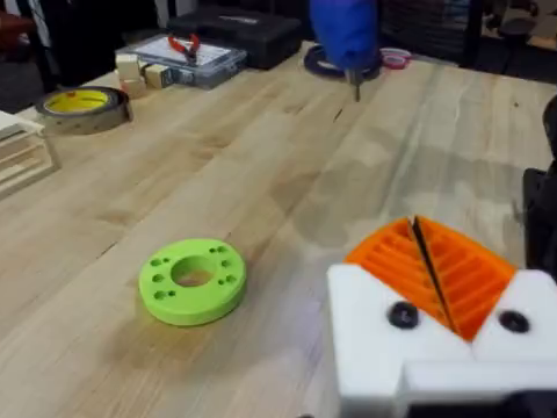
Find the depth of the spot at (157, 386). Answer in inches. 12.0
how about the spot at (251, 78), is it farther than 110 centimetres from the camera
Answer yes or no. No
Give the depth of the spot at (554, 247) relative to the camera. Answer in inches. 15.2
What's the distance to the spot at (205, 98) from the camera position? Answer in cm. 70.5
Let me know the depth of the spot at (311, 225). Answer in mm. 446
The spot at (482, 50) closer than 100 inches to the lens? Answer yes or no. Yes
